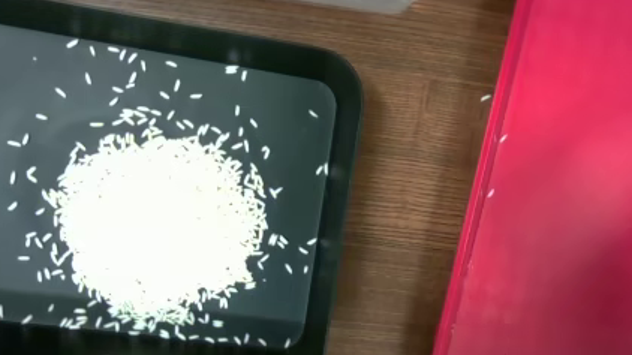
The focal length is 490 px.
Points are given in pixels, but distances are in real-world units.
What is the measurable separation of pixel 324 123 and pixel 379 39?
0.197 ft

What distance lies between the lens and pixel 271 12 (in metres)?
0.291

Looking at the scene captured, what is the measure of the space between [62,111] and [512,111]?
0.865ft

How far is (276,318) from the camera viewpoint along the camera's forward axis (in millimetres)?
297

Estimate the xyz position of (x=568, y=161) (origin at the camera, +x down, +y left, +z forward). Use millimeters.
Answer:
(-11, -163, 301)

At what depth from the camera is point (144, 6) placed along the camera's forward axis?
11.30 inches

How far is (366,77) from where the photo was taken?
0.967 ft

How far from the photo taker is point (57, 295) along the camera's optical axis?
0.955ft

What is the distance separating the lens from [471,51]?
29.6 cm

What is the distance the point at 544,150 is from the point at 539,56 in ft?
0.193

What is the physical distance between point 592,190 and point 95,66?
12.22 inches

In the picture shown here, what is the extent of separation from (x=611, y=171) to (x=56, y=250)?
1.133 ft

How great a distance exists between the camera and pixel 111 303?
29.3 centimetres

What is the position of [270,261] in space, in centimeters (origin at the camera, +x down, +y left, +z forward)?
(5.1, 2.7, 29.4)

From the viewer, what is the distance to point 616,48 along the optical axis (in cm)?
29.8

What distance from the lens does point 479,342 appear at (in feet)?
0.999

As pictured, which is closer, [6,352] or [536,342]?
[6,352]

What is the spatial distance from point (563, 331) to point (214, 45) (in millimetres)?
284

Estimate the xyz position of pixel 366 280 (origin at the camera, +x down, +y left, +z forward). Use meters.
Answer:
(0.065, -0.032, 0.301)

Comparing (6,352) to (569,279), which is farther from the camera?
(569,279)
